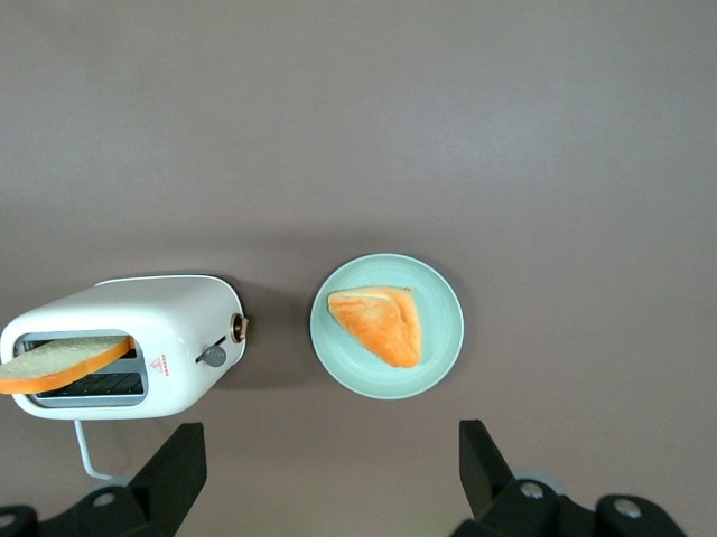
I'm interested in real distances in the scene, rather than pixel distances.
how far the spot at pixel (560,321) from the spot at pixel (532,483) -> distance from the spot at pixel (560,321) to the spot at pixel (532,483) is roughly 52.0 centimetres
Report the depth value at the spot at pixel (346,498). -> The camera is separated from the spot at pixel (346,498) by 64.7 centimetres.
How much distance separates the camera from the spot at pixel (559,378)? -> From where the picture was taken, the spot at pixel (559,378) is about 58.0 centimetres away.
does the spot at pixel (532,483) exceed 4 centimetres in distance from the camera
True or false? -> true
